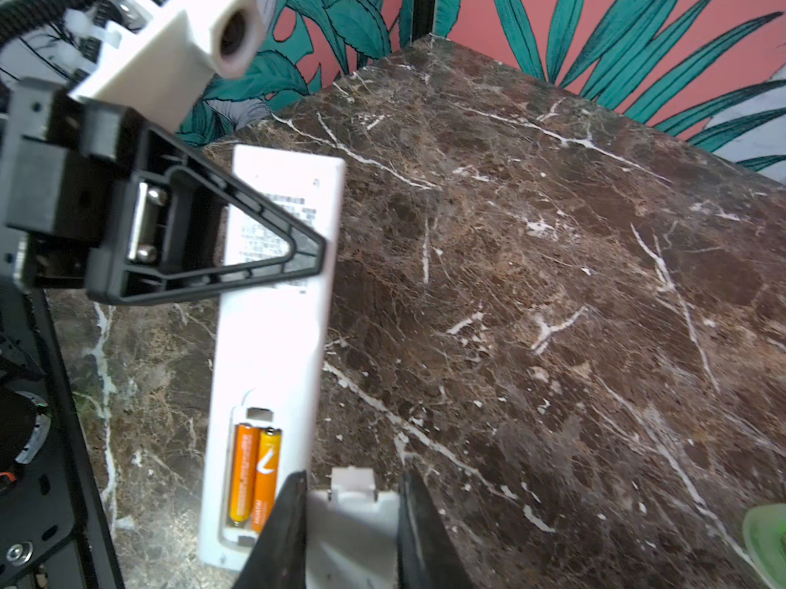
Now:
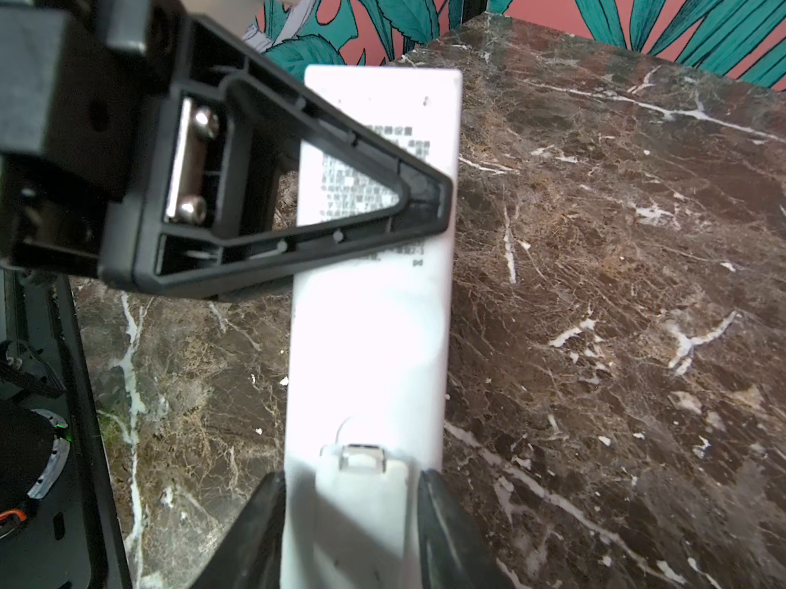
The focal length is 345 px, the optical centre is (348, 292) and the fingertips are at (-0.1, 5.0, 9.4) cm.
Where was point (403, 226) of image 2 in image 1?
[290, 269]
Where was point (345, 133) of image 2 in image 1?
[254, 204]
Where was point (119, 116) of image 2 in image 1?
[97, 196]
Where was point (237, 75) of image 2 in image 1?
[177, 167]
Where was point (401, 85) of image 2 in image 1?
[299, 167]
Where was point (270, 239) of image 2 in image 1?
[199, 275]
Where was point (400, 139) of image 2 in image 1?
[296, 206]
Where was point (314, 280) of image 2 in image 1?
[233, 300]
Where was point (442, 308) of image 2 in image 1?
[319, 323]
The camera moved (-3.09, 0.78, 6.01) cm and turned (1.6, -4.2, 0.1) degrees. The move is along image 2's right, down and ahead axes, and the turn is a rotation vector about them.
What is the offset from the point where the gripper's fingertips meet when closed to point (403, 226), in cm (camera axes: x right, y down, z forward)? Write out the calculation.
In image 1: (290, 269)
Lens distortion: small
Without the rotation = (290, 269) rotated by (-1.6, 4.2, -0.1) degrees = (316, 279)
Disparity in x = 316 - 403 = -87 px
Pixels from centre = 316 - 348 = -32 px
Depth = (focal length * move right - pixels from centre * move ahead) / disparity = (345 * (-3.09) - (-32) * 6.01) / (-87) = (-1066.05 - (-192.32)) / (-87) = -873.73 / (-87) = 10.0 cm
Right of the camera = (x - centre x) * depth / focal length = (403 - 348) * 10.0 / 345 = 1.6 cm
Down from the camera = (y - centre y) * depth / focal length = (226 - 292) * 10.0 / 345 = -1.9 cm
From the fingertips = (right, down, depth) - fingertips = (1.6, -1.9, 10.0) - (-0.1, 5.0, 9.4) = (1.7, -6.9, 0.6) cm
Between the fingers? no
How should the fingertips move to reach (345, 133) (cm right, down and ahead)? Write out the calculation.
In image 1: (254, 204)
Lens distortion: small
Without the rotation = (254, 204) rotated by (-1.6, 4.2, -0.1) degrees = (281, 216)
Disparity in y = 216 - 133 = 83 px
Pixels from centre = 216 - 292 = -76 px
Depth = (focal length * move down - pixels from centre * move ahead) / disparity = (345 * 0.78 - (-76) * 6.01) / 83 = (269.1 - (-456.76)) / 83 = 725.86 / 83 = 8.7 cm
Right of the camera ~ -0.1 cm
Down from the camera ~ -3.8 cm
From the fingertips = (right, down, depth) - fingertips = (-0.1, -3.8, 8.7) - (-0.1, 5.0, 9.4) = (0.0, -8.8, -0.7) cm
Between the fingers? no
